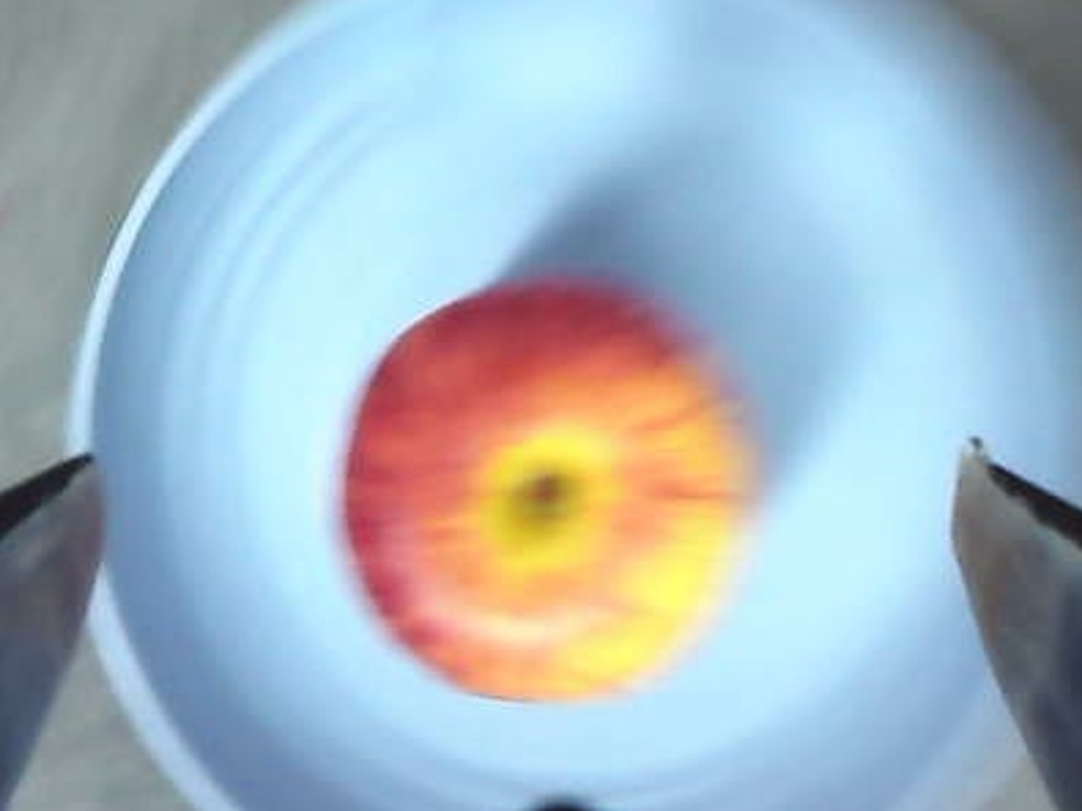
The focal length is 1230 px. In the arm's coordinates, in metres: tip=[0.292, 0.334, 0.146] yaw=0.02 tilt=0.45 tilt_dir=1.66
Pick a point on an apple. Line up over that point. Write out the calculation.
Apple: at (549, 491)
Spot straight below the gripper: (554, 443)
Gap right in the picture ≈ -0.001 m
Gap up in the picture ≈ -0.007 m
Picture right, in the arm's axes = (cos(yaw), sin(yaw)) = (cos(0.02), sin(0.02)) = (1.000, 0.020)
Picture up, in the arm's axes = (-sin(yaw), cos(yaw)) = (-0.020, 1.000)
Move = gap right × picture right + gap up × picture up = -0.001 × (1.000, 0.020) + (-0.007) × (-0.020, 1.000) = (-0.001, -0.007) m
New position = tip + move = (0.292, 0.334) + (-0.001, -0.007) = (0.291, 0.327) m
Distance to move = √((-0.001)² + (-0.007)²) = 0.007 m
Lined up already (within 0.02 m)? 0.007 < 0.02, so yes
